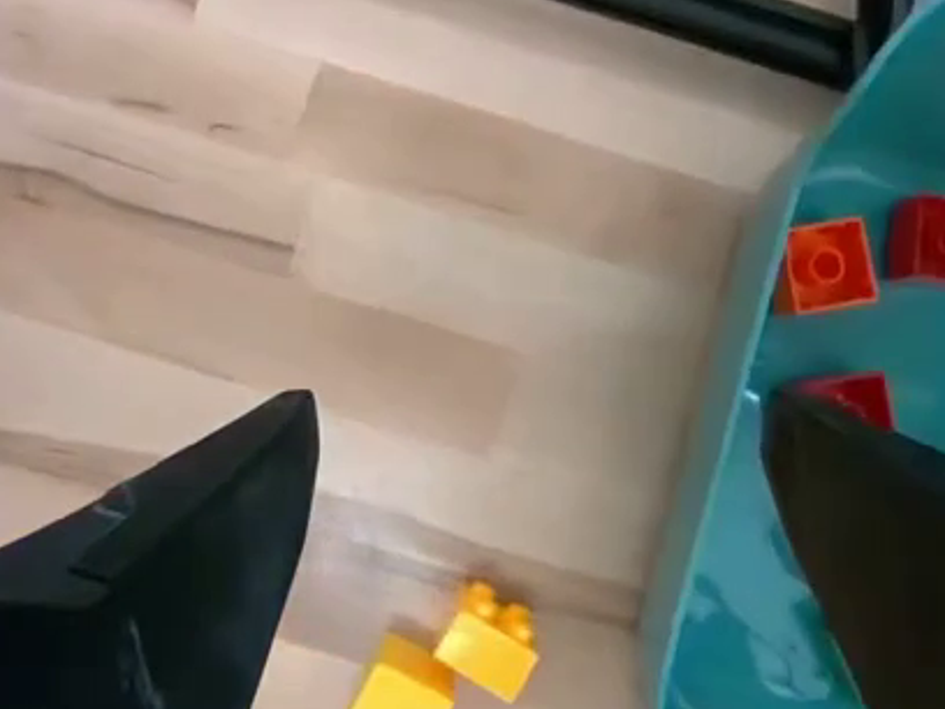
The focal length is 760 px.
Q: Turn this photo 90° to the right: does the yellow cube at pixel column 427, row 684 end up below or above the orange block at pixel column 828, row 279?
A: above
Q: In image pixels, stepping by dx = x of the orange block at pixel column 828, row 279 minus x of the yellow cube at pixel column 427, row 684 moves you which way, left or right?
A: right
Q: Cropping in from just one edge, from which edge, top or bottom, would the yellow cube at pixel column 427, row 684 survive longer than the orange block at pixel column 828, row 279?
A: top
